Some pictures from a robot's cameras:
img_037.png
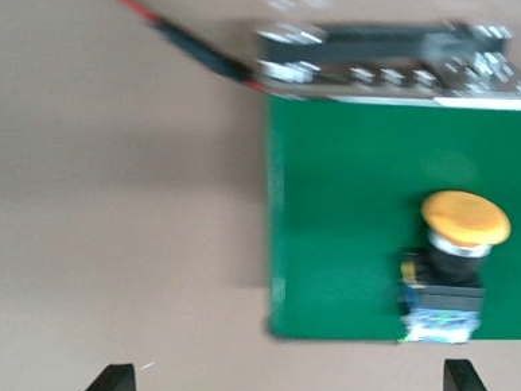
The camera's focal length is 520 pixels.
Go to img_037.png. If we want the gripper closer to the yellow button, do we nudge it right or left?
right
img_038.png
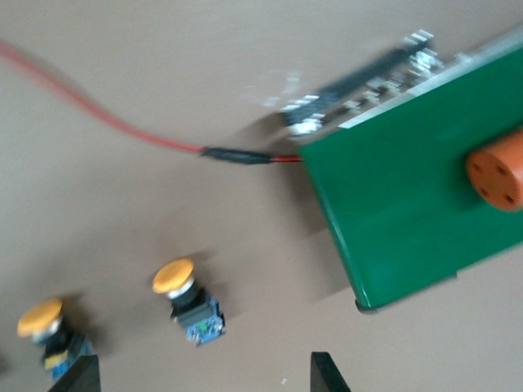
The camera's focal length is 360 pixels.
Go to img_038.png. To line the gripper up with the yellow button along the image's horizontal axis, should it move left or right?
left
